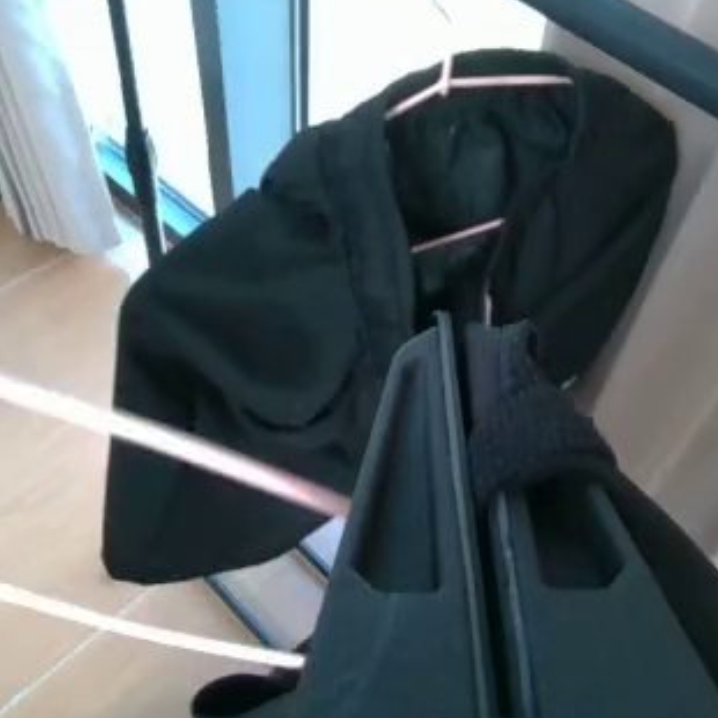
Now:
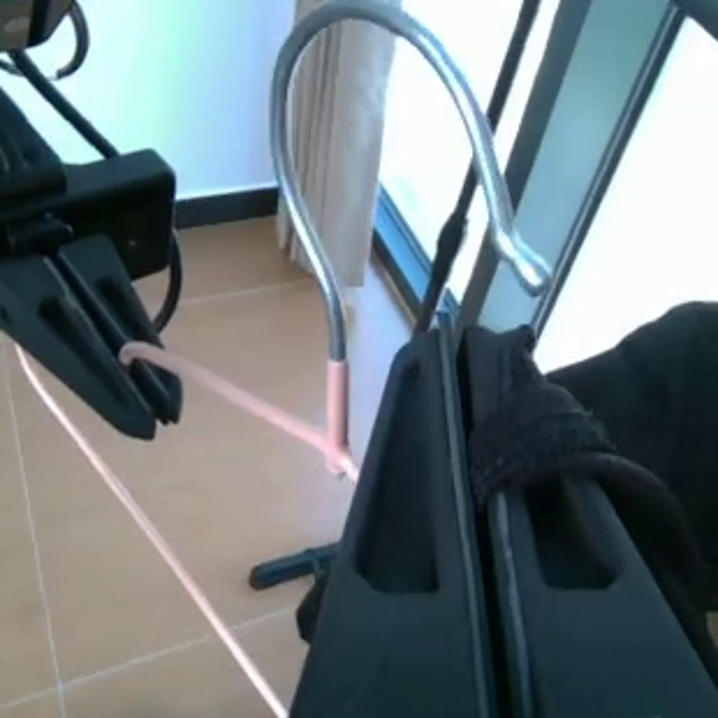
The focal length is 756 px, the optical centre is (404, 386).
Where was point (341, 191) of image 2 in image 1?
[51, 145]
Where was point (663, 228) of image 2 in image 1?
[372, 82]
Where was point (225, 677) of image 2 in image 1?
[117, 672]
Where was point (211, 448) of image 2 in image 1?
[20, 460]
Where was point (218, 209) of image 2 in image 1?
out of view
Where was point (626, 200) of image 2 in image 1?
[331, 66]
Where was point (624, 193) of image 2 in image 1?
[326, 59]
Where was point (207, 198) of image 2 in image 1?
out of view
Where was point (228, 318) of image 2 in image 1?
out of view
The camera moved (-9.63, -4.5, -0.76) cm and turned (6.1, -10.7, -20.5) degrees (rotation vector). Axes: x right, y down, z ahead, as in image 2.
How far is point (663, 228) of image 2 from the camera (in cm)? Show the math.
Same point in image 1: (372, 82)
Lens distortion: small
With the camera's turn undone = (372, 82) rotated by (-6.1, 10.7, 20.5) degrees = (603, 198)
Shift in x = 603 - 663 = -60 px
Pixels from centre = 603 - 404 = 199 px
Depth = (focal length * move right - pixels from centre * move ahead) / shift = (756 * (-9.63) - 199 * (-0.76)) / (-60) = (-7280.28 - (-151.24)) / (-60) = -7129.04 / (-60) = 118.8 cm
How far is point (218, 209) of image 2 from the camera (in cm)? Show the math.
Same point in image 1: out of view, so can't triangulate
Estimated depth ~ 192.7 cm
